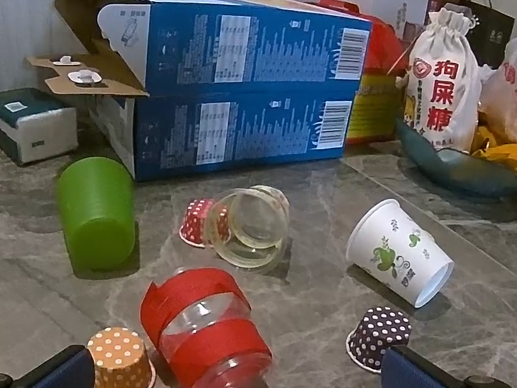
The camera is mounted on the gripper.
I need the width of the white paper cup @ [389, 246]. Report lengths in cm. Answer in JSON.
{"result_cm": 5.8}

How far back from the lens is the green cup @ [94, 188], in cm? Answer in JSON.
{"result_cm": 38.4}

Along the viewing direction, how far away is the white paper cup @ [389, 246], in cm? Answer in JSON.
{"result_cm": 38.2}

